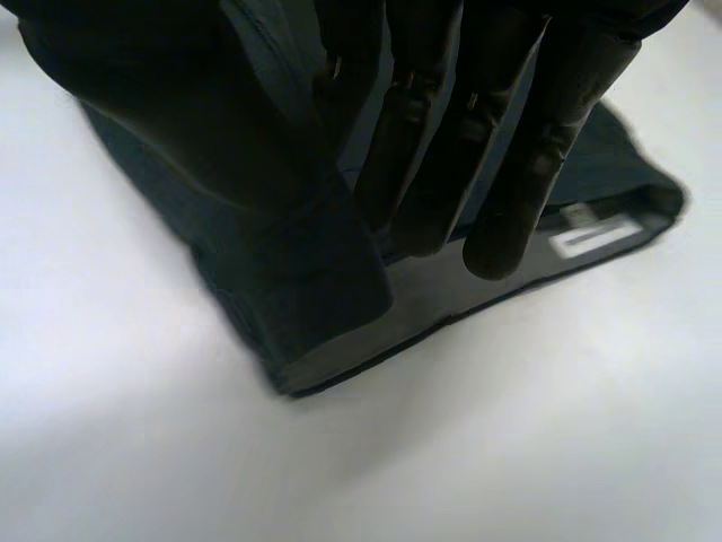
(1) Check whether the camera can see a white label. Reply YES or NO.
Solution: YES
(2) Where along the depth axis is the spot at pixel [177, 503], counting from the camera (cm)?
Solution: 17.6
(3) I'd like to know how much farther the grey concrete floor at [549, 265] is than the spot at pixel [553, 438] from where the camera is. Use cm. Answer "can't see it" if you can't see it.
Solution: can't see it
